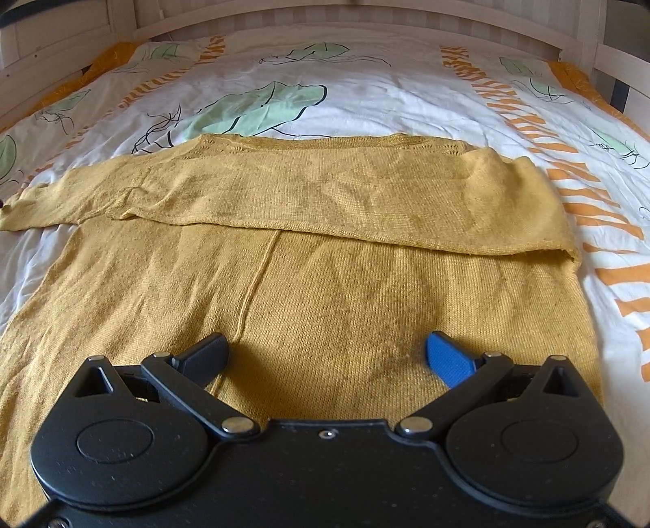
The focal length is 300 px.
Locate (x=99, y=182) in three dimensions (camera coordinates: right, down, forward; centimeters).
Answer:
(-25.4, -9.3, 25.6)

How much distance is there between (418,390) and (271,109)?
1.207 ft

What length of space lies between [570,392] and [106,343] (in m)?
0.201

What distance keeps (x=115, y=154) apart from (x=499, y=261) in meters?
0.447

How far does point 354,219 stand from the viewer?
180 mm

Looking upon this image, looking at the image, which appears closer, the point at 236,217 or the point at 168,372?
the point at 168,372

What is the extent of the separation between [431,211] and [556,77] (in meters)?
0.979

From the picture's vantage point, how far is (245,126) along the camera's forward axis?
33.8 centimetres

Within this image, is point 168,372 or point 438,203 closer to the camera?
point 168,372

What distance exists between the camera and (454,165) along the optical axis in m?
0.223

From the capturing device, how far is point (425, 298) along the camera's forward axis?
5.57 inches

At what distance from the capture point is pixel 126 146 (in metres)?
0.330

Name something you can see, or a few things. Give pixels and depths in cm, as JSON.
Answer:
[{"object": "sweater", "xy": [325, 284], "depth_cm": 14.9}]

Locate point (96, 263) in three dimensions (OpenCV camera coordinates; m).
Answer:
(-0.169, -0.002, 0.174)

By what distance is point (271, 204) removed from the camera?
19.6 centimetres

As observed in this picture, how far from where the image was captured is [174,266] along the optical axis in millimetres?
168

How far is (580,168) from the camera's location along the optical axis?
0.257 m

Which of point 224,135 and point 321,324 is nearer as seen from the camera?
point 321,324
